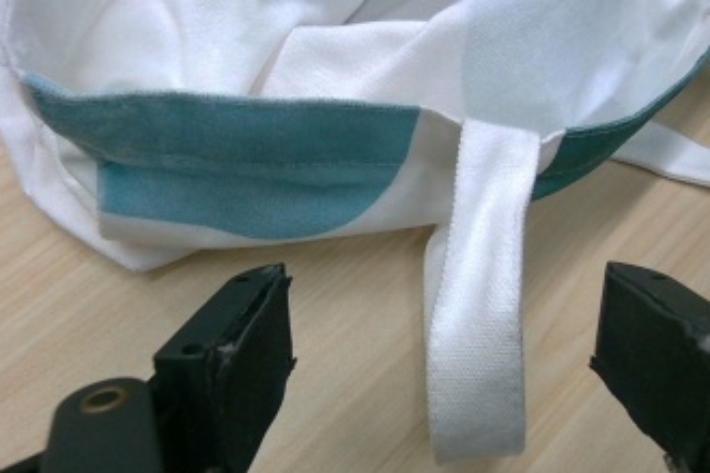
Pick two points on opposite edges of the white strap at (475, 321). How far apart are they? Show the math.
Actual span ≈ 8.9 cm
Edges: (469, 456), (486, 123)
Span in the image = √((486 - 469)² + (456 - 123)²) = 333 px
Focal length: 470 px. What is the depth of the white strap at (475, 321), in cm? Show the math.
Distance = focal length · actual span / span in the image = 470 · 8.9 / 333 = 12.6 cm
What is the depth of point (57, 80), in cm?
12.8
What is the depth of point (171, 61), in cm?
16.0
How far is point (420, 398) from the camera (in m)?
0.161
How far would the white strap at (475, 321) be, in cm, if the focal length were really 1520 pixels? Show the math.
Distance = focal length · actual span / span in the image = 1520 · 8.9 / 333 = 40.6 cm
